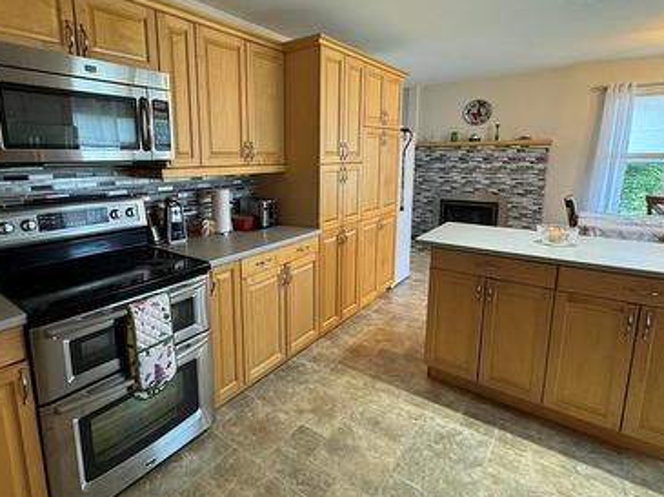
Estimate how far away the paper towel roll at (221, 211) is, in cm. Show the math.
Edge pixels: (221, 188), (223, 234)
True size ≈ 31.8 cm
Size in pixels = √((223 - 221)² + (234 - 188)²) = 46 px
Focal length ≈ 370 px
Depth = focal length · true size / size in pixels = 370 · 31.8 / 46 = 255.8 cm
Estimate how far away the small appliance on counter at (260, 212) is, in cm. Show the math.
Edge pixels: (240, 212), (277, 212)
True size ≈ 27.3 cm
Size in pixels = 277 - 240 = 37 px
Depth = focal length · true size / size in pixels = 370 · 27.3 / 37 = 273.0 cm
